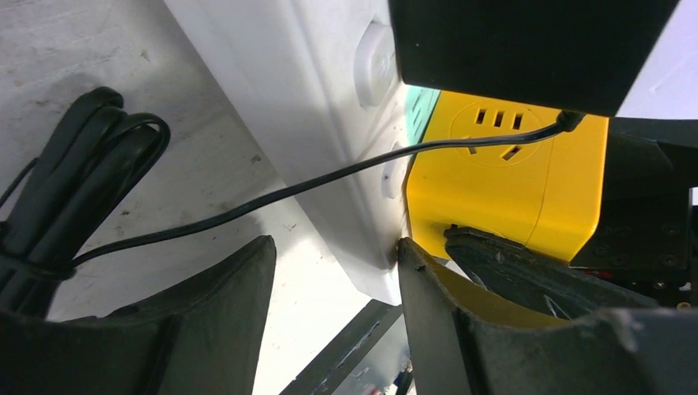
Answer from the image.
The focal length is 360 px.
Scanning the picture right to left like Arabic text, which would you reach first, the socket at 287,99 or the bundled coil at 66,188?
the socket

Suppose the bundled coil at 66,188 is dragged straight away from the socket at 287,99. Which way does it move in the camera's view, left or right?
left

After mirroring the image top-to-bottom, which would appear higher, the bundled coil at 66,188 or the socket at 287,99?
the bundled coil

